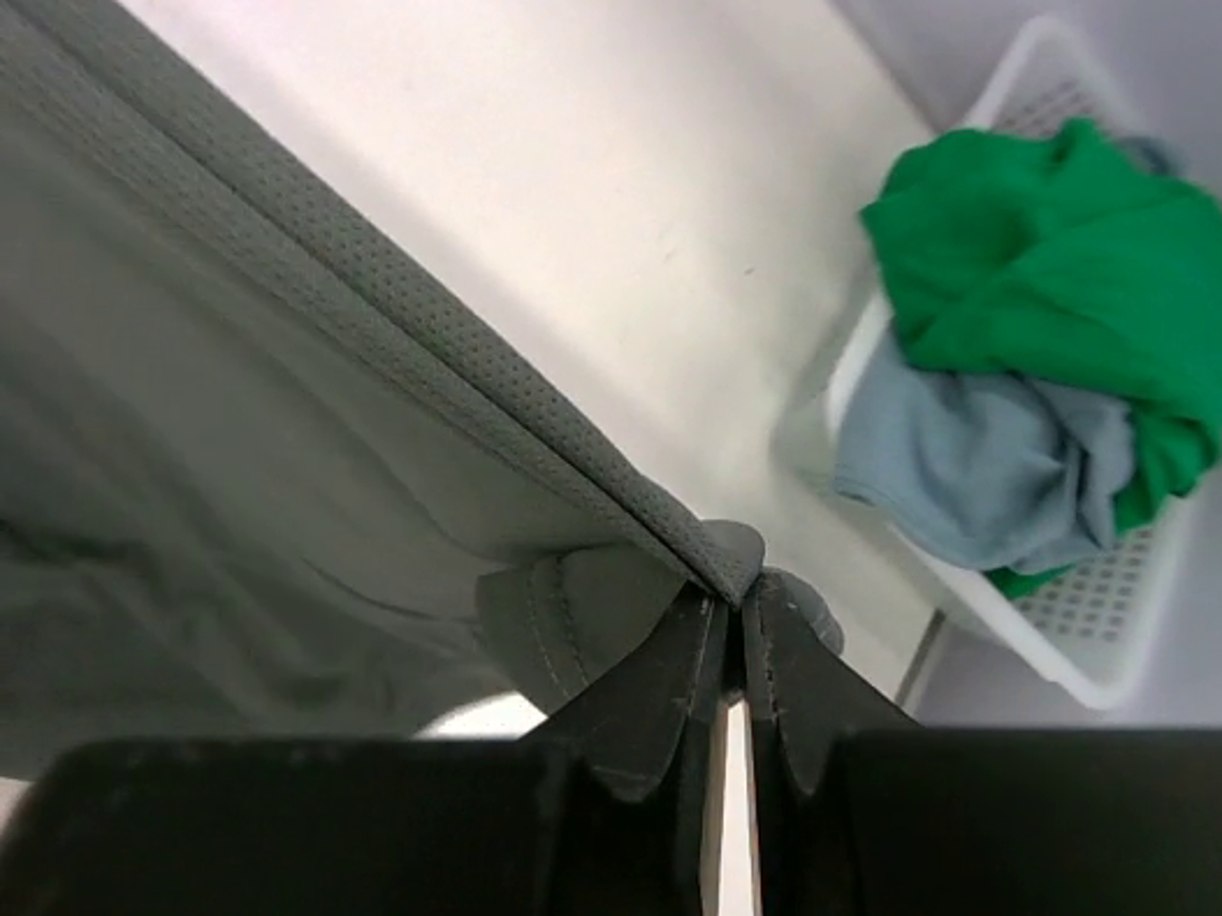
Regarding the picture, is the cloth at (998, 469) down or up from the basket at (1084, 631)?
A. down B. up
B
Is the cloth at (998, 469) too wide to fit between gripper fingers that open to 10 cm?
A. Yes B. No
B
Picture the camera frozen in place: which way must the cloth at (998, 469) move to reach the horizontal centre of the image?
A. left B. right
A
